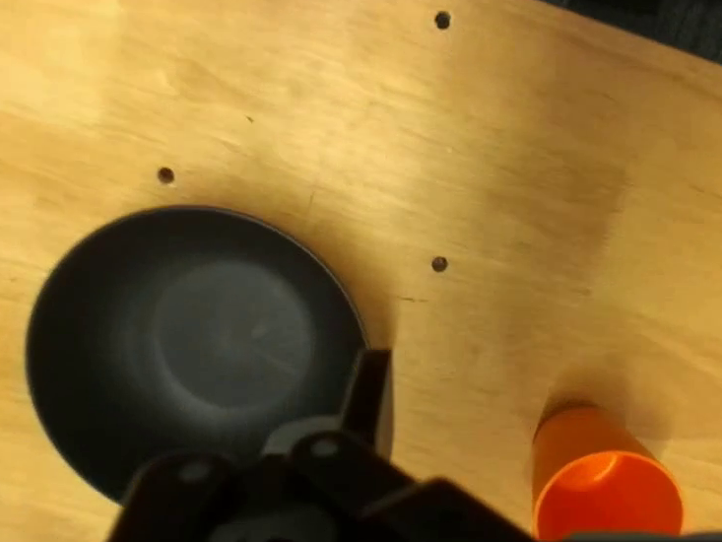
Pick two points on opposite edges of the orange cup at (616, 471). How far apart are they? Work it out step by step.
Actual span ≈ 6.9 cm
Edge pixels: (533, 477), (665, 468)
Span in the image = √((665 - 533)² + (477 - 468)²) = 132 px
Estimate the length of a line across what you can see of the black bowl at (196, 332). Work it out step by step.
Actual span ≈ 17.3 cm
Edge pixels: (30, 387), (343, 289)
Span in the image = √((343 - 30)² + (387 - 289)²) = 328 px
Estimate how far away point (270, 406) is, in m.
0.440
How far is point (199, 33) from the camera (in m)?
0.391
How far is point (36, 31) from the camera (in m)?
0.391
